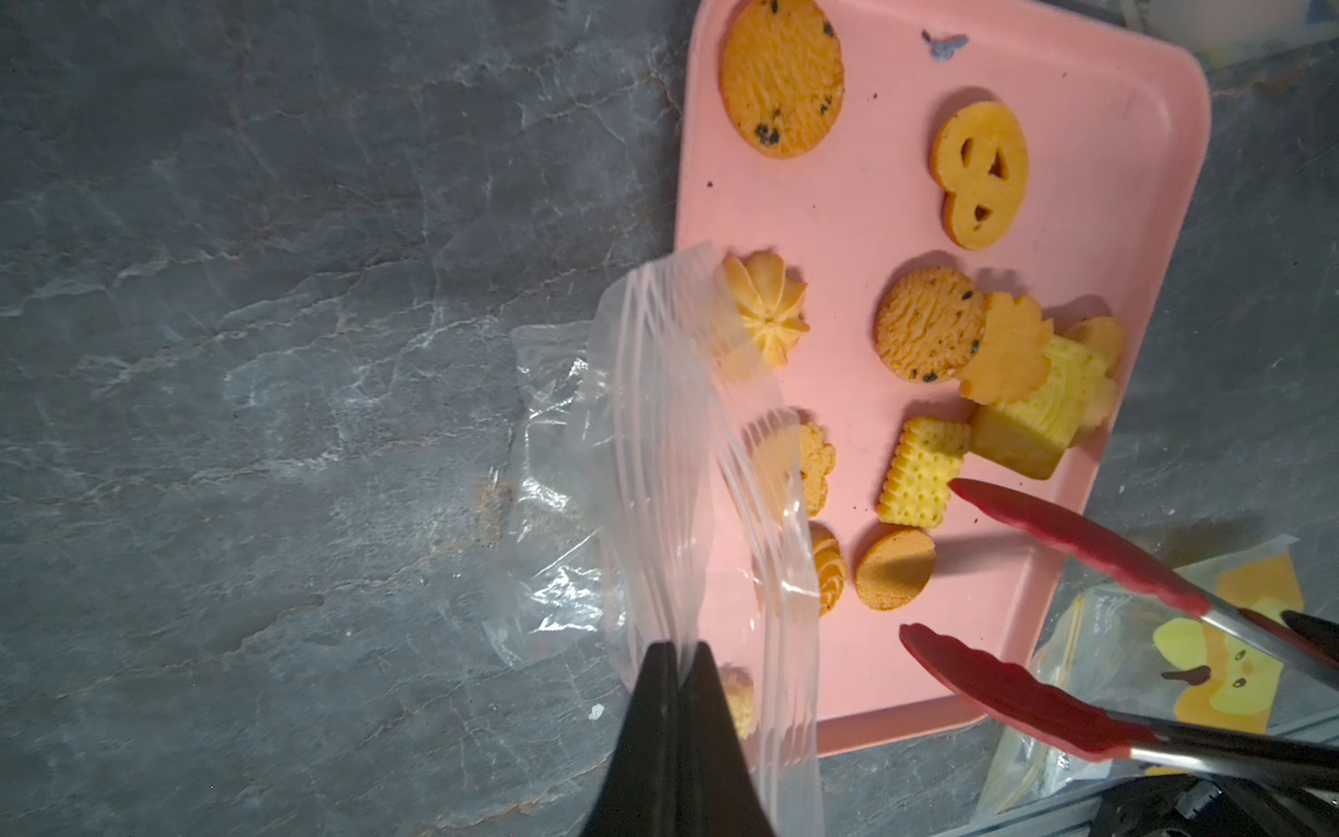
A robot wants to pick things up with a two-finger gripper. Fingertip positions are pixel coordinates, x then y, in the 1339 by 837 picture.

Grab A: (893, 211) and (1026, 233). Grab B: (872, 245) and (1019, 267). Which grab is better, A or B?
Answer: A

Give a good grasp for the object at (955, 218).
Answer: [[911, 219], [1034, 133]]

